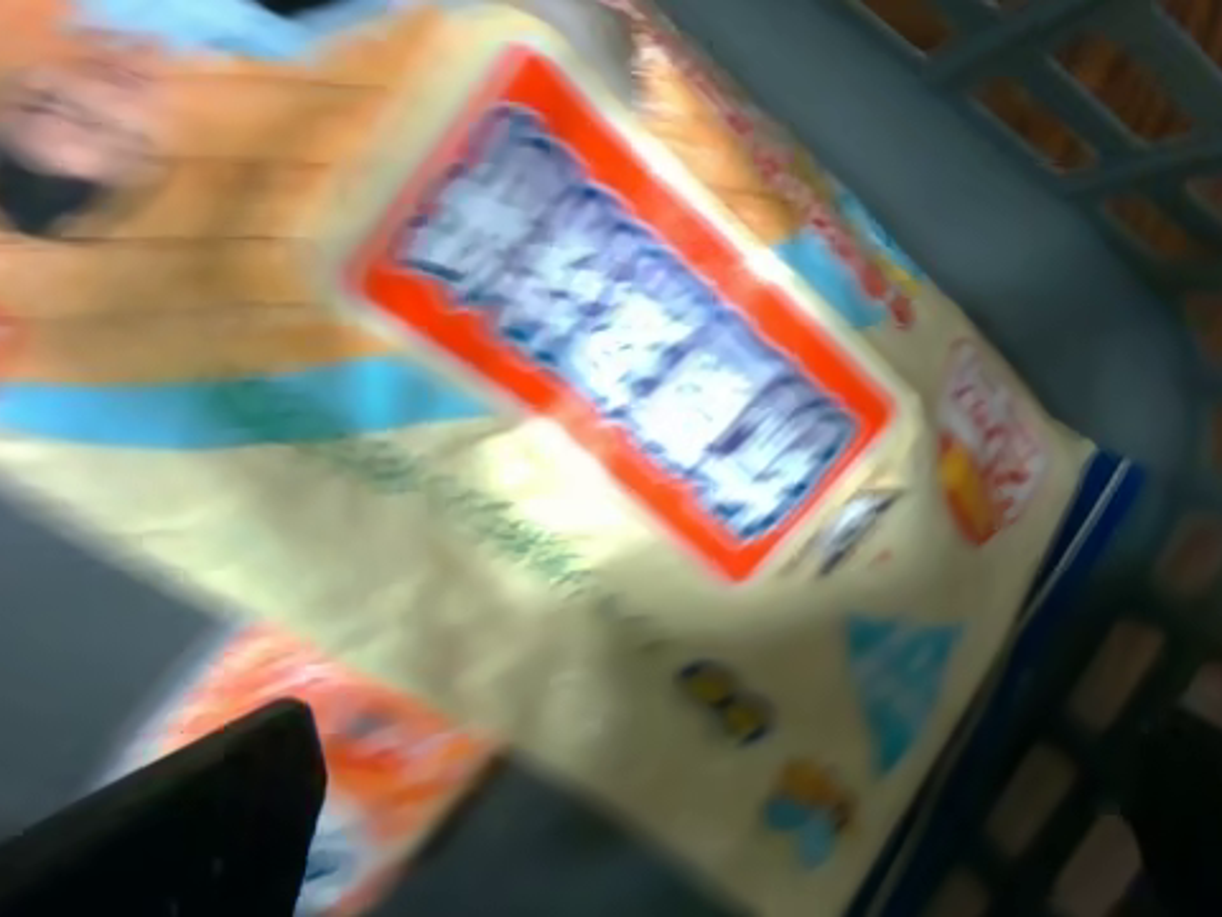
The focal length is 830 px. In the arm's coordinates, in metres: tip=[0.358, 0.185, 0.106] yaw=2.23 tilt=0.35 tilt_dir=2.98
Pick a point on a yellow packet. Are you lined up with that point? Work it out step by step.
Yellow packet: pixel (538, 459)
Spot straight below the gripper: (628, 571)
Gap right in the image ≈ -0.016 m
Gap up in the image ≈ 0.022 m
Image right, in the arm's axes = (cos(yaw), sin(yaw)) = (cos(2.23), sin(2.23)) = (-0.612, 0.790)
Image up, in the arm's axes = (-sin(yaw), cos(yaw)) = (-0.790, -0.612)
Move = gap right × image right + gap up × image up = -0.016 × (-0.612, 0.790) + 0.022 × (-0.790, -0.612) = (-0.008, -0.026) m
Goal = tip + move = (0.358, 0.185) + (-0.008, -0.026) = (0.350, 0.159) m
Length of the move = √((-0.008)² + (-0.026)²) = 0.027 m
Lined up (within 0.02 m)? 0.027 ≥ 0.02, so no
